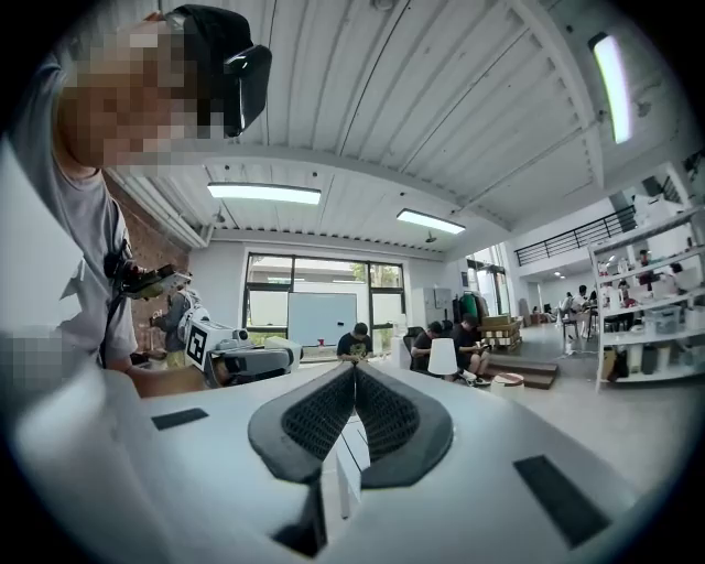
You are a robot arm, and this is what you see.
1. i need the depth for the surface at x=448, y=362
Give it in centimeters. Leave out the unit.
76.6
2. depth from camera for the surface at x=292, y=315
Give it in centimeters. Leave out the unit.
262.9
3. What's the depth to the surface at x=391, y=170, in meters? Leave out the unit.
1.659
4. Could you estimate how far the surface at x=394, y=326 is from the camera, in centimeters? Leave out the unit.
319.5
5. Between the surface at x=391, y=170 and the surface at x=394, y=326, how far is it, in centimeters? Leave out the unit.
268.3
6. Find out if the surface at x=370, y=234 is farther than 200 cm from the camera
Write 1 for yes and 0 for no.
1
